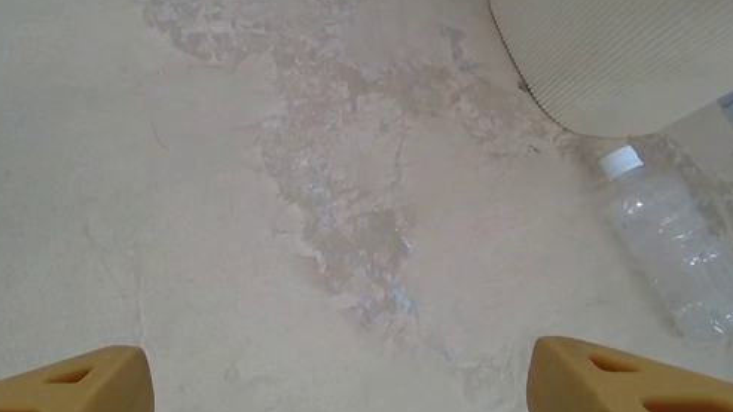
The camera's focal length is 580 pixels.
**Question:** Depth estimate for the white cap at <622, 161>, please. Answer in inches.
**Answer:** 19

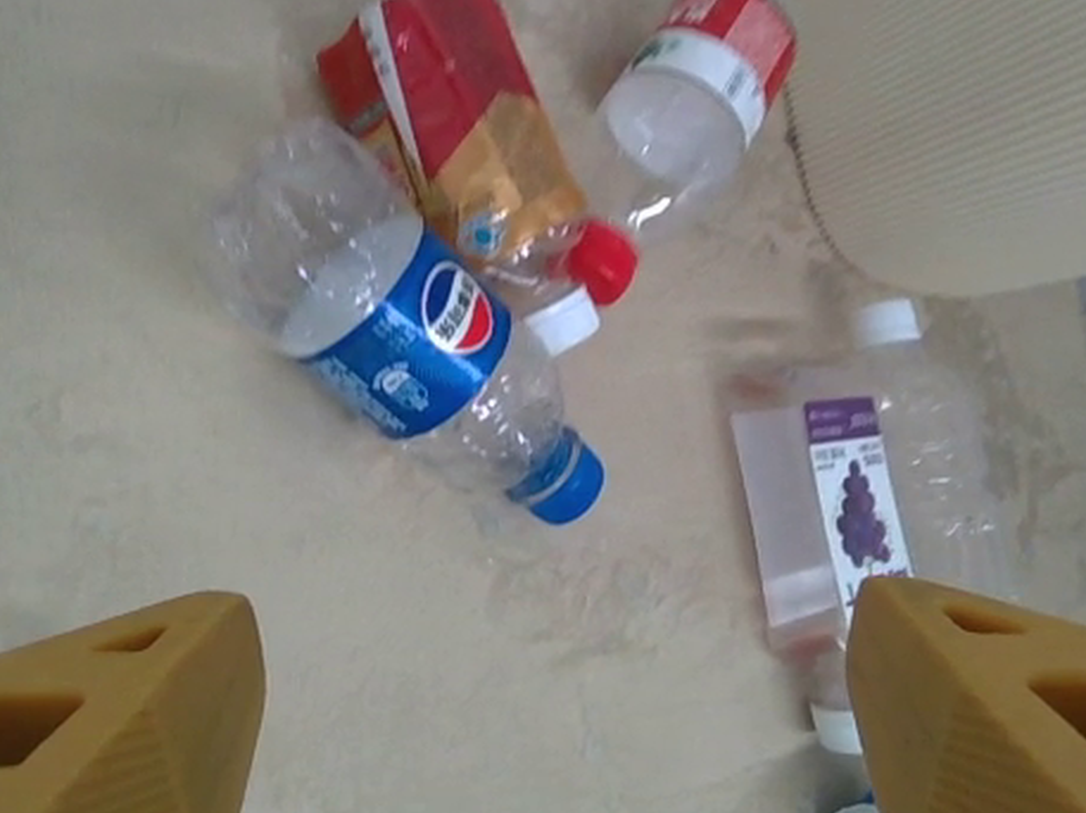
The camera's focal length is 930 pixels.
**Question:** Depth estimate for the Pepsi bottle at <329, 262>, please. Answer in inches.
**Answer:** 10

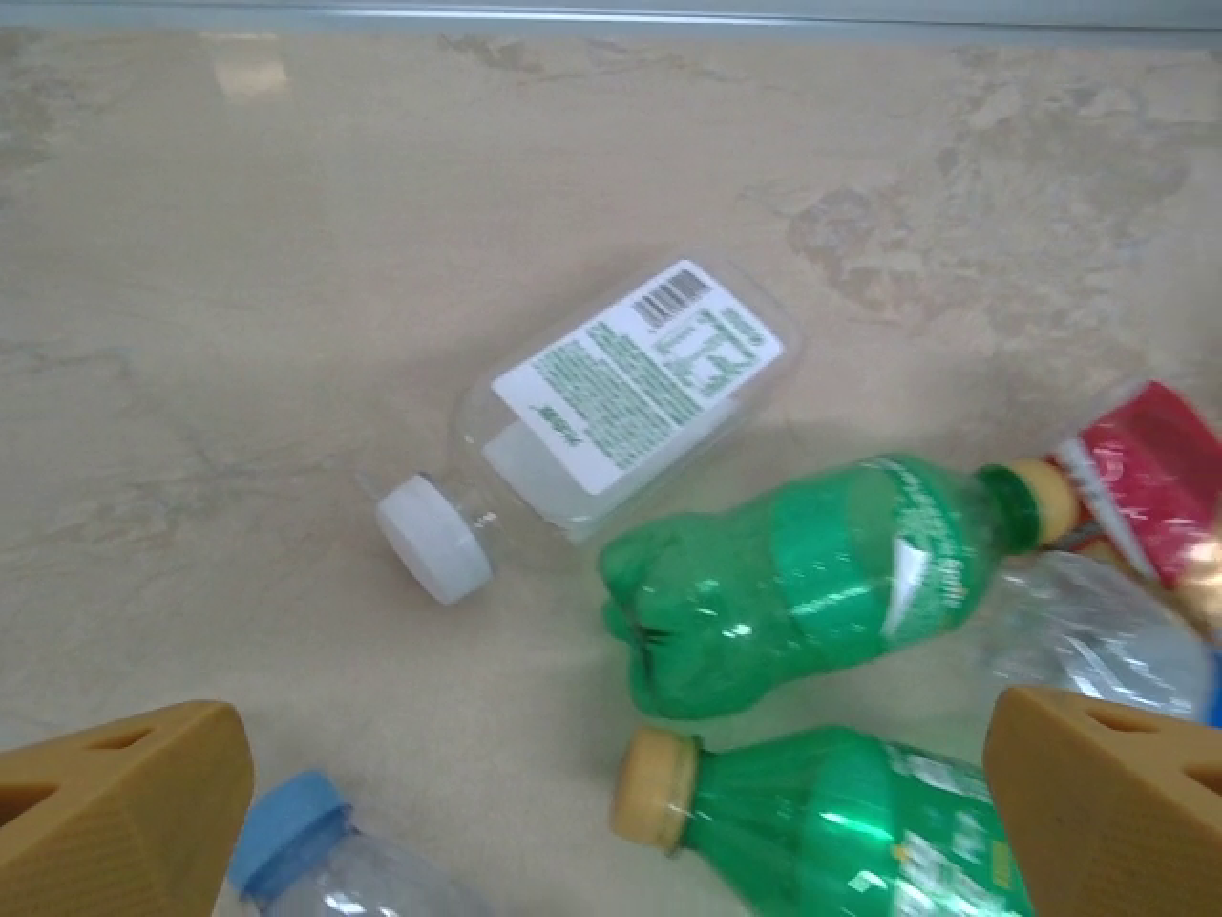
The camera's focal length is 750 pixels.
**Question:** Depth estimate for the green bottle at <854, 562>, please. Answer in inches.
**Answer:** 8

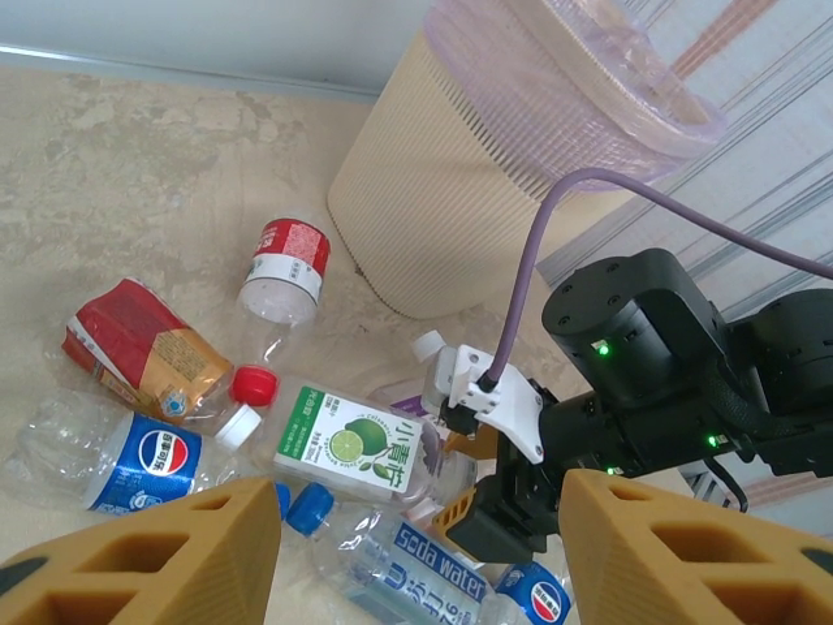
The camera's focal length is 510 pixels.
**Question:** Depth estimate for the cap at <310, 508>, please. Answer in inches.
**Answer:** 13

